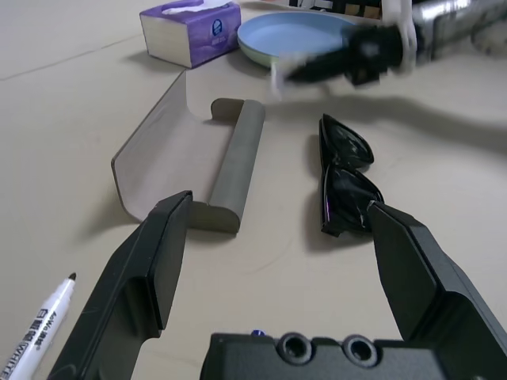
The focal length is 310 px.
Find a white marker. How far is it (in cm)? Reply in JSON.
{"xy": [40, 332], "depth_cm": 16.3}
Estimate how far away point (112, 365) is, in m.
0.068
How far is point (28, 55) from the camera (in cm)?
45.7
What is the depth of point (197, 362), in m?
0.169
